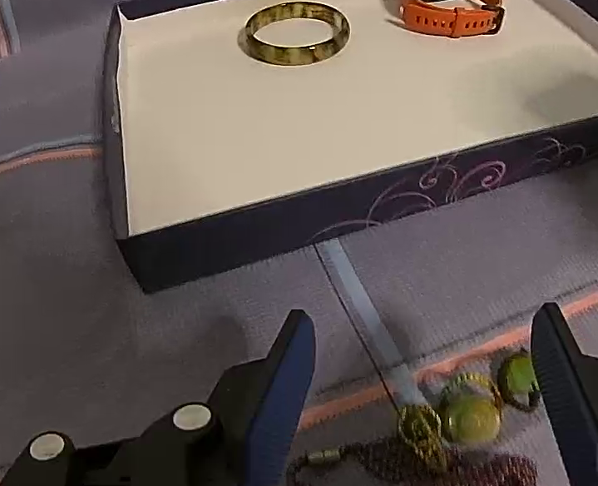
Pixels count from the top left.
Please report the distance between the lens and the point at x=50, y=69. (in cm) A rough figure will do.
approx. 28 cm

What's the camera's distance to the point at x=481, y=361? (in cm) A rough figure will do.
approx. 16 cm

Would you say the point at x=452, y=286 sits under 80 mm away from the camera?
nope

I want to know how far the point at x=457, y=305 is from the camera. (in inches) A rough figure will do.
approx. 7 in

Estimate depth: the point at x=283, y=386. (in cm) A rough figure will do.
approx. 10 cm

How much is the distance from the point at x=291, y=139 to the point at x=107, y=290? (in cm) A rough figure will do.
approx. 11 cm

